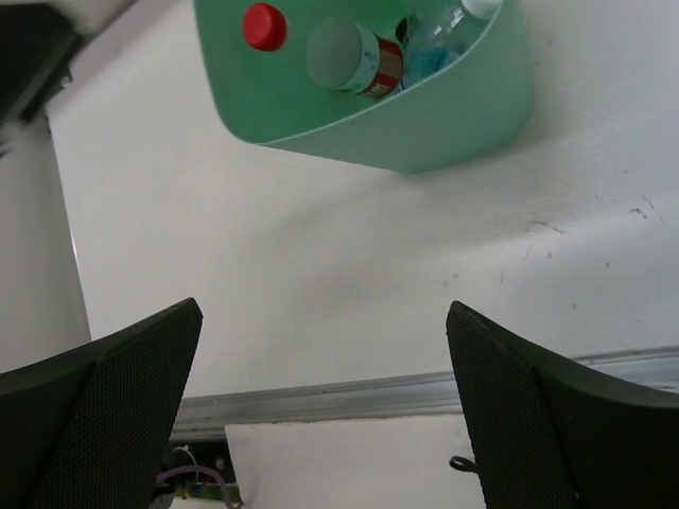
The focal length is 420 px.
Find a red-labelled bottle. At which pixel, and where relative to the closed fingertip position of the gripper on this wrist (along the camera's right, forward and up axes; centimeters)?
(355,62), offset (2.1, 23.0, 19.9)

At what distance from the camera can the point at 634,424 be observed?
2.12 inches

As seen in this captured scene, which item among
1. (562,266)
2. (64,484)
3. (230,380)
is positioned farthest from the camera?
(230,380)

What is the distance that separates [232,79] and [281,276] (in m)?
0.33

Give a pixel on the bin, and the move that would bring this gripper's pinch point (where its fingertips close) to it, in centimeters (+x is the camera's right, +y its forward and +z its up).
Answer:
[446,127], offset (8.7, 16.4, 11.7)

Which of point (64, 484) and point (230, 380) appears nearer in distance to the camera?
point (64, 484)

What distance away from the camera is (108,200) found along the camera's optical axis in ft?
2.63

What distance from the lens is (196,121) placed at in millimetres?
668

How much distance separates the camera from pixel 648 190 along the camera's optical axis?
1.246 feet

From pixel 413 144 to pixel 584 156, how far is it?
0.19 metres

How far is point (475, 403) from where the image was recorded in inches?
4.60

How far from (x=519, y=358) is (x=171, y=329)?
0.10 m

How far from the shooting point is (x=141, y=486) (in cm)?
10.7

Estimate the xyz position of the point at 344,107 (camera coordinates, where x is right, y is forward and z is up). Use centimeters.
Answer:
(0.5, 43.8, 16.2)

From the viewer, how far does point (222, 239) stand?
2.148 ft

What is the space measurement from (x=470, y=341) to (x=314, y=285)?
45.7 cm

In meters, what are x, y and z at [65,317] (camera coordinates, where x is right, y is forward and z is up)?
(-0.603, 0.903, -0.125)

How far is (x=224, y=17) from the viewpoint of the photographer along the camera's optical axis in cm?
31.3

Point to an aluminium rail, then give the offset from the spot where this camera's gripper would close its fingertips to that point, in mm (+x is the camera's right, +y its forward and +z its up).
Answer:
(350, 392), offset (21, 405, -160)

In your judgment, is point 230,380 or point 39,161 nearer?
point 230,380
